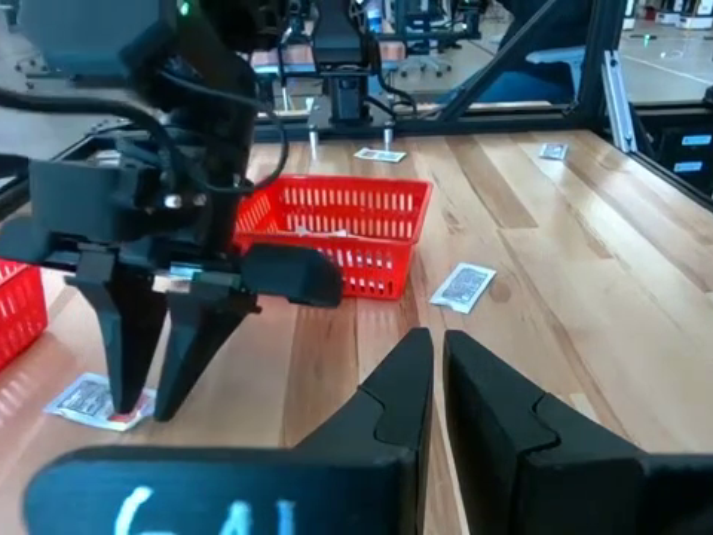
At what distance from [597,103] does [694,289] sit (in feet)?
1.476

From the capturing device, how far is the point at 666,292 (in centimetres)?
35.3

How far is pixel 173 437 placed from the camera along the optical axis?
0.883 ft

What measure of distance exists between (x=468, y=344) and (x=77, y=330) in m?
0.349

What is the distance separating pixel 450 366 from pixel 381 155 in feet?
1.947

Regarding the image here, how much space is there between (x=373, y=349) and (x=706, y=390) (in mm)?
205

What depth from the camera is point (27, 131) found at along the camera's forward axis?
3.270 meters

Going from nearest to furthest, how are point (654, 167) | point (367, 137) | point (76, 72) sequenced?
point (76, 72) < point (654, 167) < point (367, 137)

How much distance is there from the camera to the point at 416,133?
72.0 centimetres

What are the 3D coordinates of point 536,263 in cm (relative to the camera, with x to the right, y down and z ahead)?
(15.5, -0.3, 40.0)

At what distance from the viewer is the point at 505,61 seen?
2.099ft

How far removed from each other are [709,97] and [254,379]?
2.837 feet

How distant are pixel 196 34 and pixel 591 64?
2.080ft

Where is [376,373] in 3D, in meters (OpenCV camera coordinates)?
(0.003, 0.018, 0.080)

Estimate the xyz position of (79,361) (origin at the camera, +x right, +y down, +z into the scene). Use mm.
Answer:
(-182, 62, 332)

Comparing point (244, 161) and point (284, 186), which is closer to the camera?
point (244, 161)

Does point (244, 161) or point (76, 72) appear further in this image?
point (244, 161)

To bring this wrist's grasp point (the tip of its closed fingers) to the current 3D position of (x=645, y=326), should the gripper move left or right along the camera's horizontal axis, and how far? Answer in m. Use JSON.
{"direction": "right", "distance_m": 0.184}

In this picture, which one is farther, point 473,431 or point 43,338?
point 43,338

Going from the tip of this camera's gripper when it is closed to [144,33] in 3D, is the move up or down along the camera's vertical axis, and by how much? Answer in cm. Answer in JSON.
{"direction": "up", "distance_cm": 11.6}

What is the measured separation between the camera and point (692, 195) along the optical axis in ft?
1.629

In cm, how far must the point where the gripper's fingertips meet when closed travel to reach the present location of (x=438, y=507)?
14.0

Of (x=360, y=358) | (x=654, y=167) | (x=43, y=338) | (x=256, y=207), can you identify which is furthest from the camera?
(x=654, y=167)

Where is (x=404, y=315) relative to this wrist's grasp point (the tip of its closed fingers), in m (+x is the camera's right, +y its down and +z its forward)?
(0.016, 0.015, 0.243)

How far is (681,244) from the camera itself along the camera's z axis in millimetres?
410

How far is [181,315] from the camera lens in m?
0.263

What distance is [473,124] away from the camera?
0.715 metres
